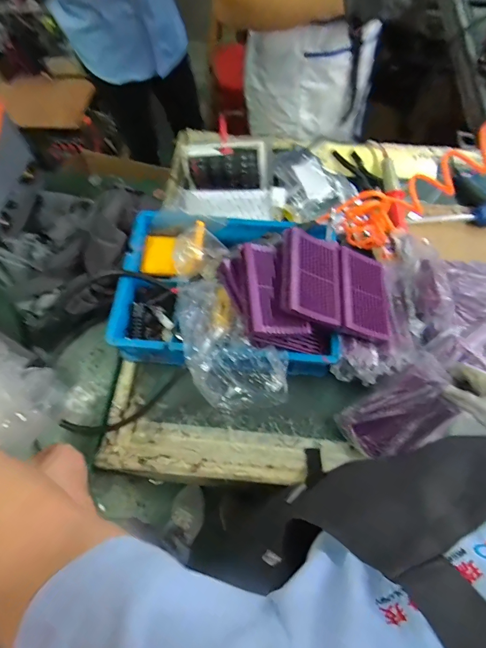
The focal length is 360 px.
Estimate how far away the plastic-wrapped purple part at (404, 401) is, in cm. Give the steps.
Edge pixels: (352, 446), (450, 378)
Actual size ≈ 17.9 cm
Size in pixels = √((450 − 352)² + (446 − 378)²) = 119 px
Distance from the camera = focal length × actual size ÷ size in pixels = 360 × 17.9 ÷ 119 = 54.2 cm
